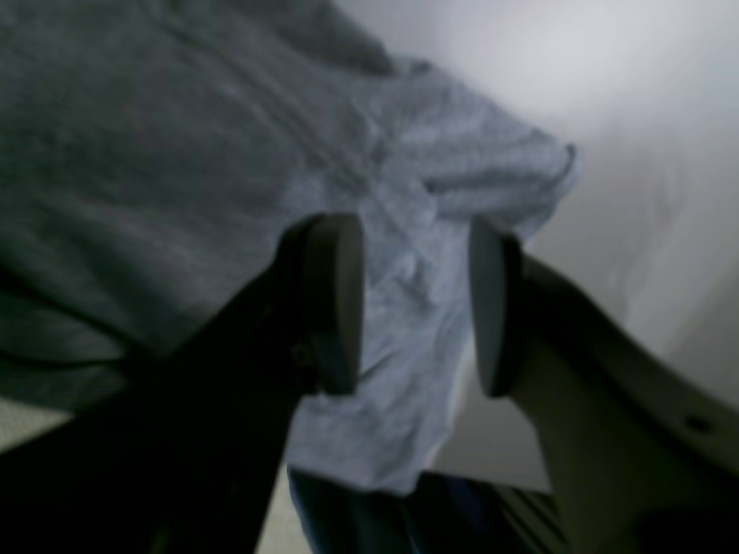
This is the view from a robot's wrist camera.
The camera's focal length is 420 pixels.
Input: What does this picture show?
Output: It shows a robot gripper's dark fingers held over a rumpled grey cloth on a light surface.
Input: Depth to the T-shirt @ <115, 154>, please. [inches]
Output: About 6.4 inches.
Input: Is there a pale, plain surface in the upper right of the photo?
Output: Yes, there is.
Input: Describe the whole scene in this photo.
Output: A crumpled grey piece of fabric, possibly a garment, lies spread across a pale surface. Two dark gripper fingers reach in from the bottom of the view over the fabric. A dark cable-like line is at the left, and some dark, partly striped material shows at the bottom.
